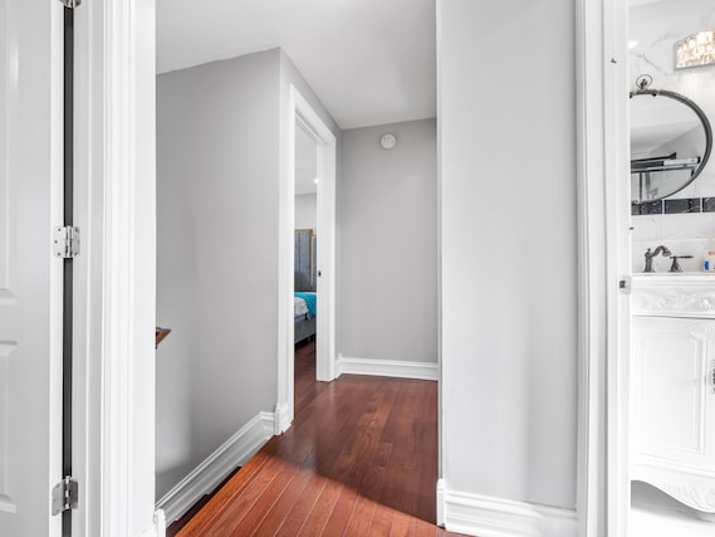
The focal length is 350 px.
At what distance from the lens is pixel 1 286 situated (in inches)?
41.1

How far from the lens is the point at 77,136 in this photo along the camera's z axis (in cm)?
104

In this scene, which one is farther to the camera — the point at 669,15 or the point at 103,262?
the point at 669,15

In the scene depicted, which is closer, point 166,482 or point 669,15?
point 669,15

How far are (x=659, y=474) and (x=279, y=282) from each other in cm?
201

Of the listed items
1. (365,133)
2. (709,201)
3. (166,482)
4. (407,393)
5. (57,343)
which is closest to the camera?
(57,343)

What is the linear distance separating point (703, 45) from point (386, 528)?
8.94 feet

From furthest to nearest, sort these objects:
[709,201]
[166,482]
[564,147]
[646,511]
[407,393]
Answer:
[407,393]
[166,482]
[709,201]
[646,511]
[564,147]

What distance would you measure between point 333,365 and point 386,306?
0.77m

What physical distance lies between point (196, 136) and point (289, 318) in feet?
4.85

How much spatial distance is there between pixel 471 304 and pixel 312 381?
7.50ft

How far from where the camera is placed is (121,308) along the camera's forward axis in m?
1.06

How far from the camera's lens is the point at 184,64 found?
246cm

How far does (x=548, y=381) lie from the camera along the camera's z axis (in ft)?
4.21

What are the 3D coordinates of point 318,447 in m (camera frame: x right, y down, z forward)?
(-0.23, 1.04, 2.01)

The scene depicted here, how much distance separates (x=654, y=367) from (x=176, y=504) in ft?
7.78

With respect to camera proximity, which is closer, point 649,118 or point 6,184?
point 6,184

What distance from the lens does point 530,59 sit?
4.27 ft

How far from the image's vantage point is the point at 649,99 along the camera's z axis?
190 cm

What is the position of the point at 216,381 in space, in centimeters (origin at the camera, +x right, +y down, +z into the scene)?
(-97, 77, 233)

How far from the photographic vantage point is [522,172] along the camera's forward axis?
1311mm

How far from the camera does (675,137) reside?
1.88 m

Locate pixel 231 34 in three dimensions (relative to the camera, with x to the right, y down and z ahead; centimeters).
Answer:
(-79, -146, 214)
